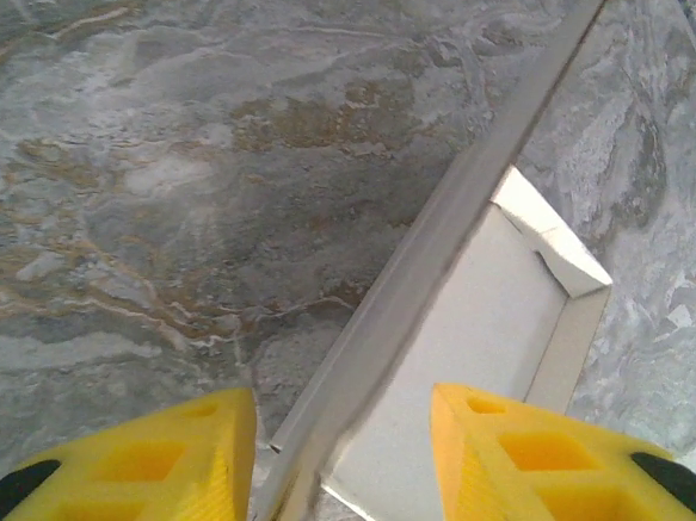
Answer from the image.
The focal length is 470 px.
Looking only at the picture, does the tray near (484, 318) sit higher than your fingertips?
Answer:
Yes.
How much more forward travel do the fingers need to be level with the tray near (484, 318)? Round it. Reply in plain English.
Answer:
Ignoring sideways offset, the tray near (484, 318) is ahead of the fingertips along the approach axis by 16 centimeters.
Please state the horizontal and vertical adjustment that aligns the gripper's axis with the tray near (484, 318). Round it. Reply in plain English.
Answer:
In the tool frame, pointing the fingers straight at the tray near (484, 318) calls for a shift of 9 centimeters to the right and 9 centimeters down.
